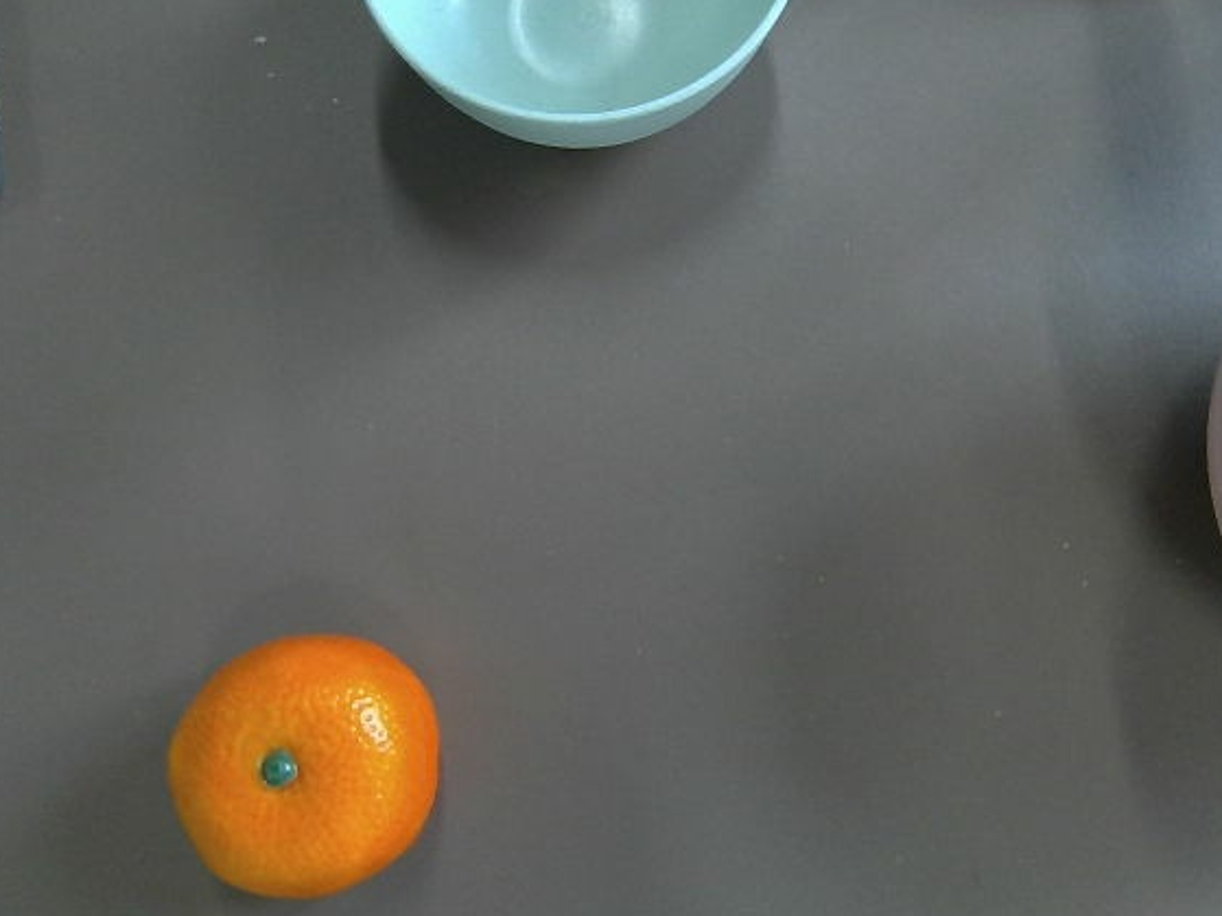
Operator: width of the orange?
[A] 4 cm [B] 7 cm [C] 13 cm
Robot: [B] 7 cm
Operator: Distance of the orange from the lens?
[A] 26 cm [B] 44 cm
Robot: [A] 26 cm
